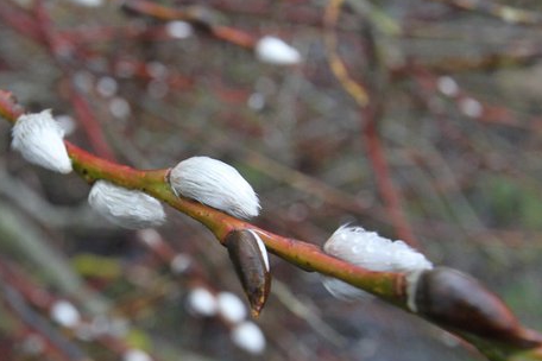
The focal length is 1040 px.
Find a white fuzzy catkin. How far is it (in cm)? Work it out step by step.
Position in the image: (370, 257)
Edge pixels: (328, 253), (428, 259)
Size in the image = sqrt((428 - 328)**2 + (259 - 253)**2) = 100 px
Real size ~ 1.3 cm
Depth = focal length * real size / size in the image = 1040 * 1.3 / 100 = 13.5 cm
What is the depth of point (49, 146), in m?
0.16
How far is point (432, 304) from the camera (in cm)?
12.6
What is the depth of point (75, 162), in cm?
15.6
